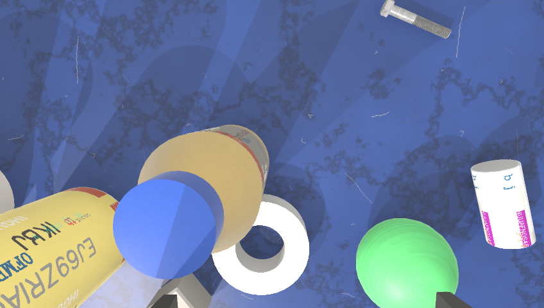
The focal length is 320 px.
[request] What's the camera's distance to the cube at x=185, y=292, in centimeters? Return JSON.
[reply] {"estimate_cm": 20.5}
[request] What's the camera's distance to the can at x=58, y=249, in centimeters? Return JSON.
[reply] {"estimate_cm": 15.4}
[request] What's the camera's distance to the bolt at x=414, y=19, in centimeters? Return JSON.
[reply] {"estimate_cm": 19.4}
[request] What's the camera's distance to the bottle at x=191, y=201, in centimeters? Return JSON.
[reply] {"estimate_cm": 9.0}
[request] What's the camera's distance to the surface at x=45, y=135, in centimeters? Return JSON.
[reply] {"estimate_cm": 21.8}
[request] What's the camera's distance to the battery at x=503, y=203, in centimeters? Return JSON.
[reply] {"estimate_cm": 19.0}
